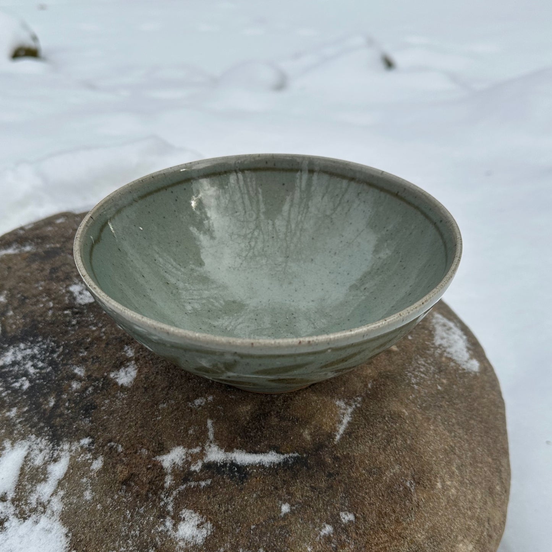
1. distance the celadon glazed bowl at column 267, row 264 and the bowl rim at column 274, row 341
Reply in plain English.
Best guess: 5.8 inches.
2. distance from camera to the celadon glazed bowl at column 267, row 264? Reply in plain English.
Its depth is about 15.2 inches.
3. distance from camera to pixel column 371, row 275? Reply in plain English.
The depth is 14.1 inches.
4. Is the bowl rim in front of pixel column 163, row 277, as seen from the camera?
Yep
